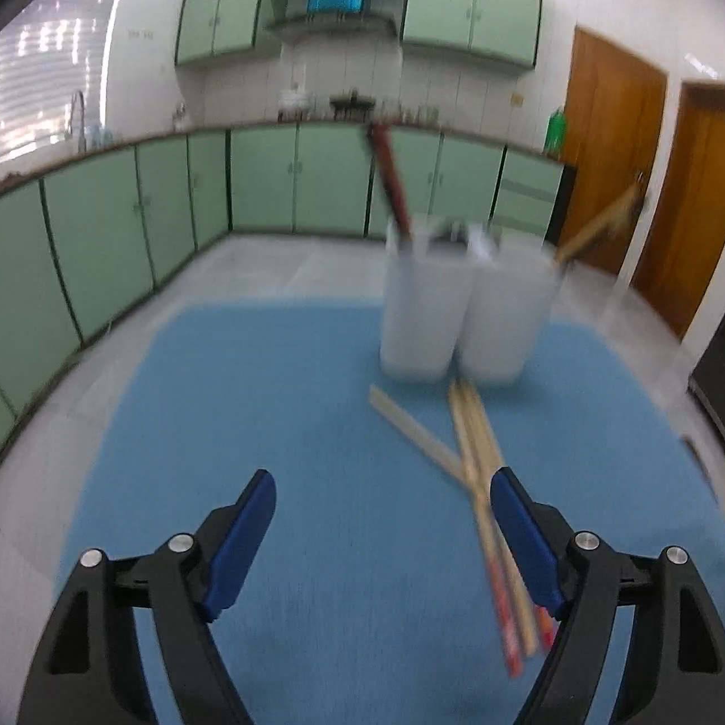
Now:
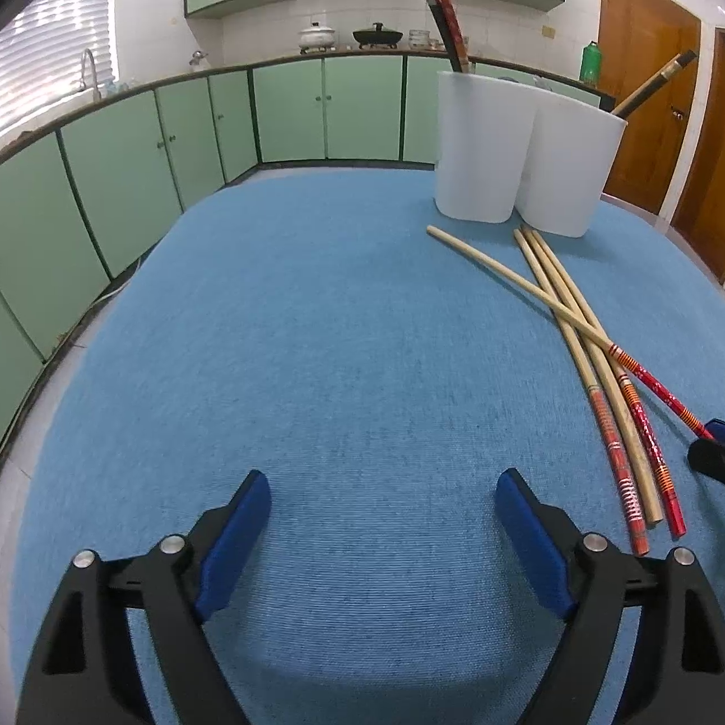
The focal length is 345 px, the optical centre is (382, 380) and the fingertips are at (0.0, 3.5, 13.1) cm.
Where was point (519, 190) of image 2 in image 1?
[456, 347]
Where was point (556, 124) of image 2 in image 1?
[491, 291]
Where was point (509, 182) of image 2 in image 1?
[446, 345]
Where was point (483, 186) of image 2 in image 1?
[422, 349]
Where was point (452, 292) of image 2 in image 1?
[385, 464]
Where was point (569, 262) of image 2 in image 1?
[498, 413]
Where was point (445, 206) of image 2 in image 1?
[387, 365]
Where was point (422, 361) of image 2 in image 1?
[352, 533]
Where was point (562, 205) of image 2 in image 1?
[497, 356]
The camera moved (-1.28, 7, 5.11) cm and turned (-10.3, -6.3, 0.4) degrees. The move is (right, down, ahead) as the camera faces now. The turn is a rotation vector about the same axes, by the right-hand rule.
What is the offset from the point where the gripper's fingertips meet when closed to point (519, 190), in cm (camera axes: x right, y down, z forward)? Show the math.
In image 1: (456, 347)
Lens distortion: too large to triangulate
Depth by eye ≈ 24.2 cm
Right of the camera ≈ 11.5 cm
Down from the camera ≈ -16.0 cm
Offset = (right, down, depth) − fingertips = (11.5, -16.0, 24.2) − (0.0, 3.5, 13.1) = (11.5, -19.5, 11.1) cm
Would closing now pinch that exact spot? no
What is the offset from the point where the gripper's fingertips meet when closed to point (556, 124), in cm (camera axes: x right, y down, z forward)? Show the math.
In image 1: (491, 291)
Lens distortion: too large to triangulate
Depth by eye ≈ 17.3 cm
Right of the camera ≈ 12.5 cm
Down from the camera ≈ -18.4 cm
Offset = (right, down, depth) − fingertips = (12.5, -18.4, 17.3) − (0.0, 3.5, 13.1) = (12.5, -21.9, 4.2) cm
Would closing now pinch that exact spot? no
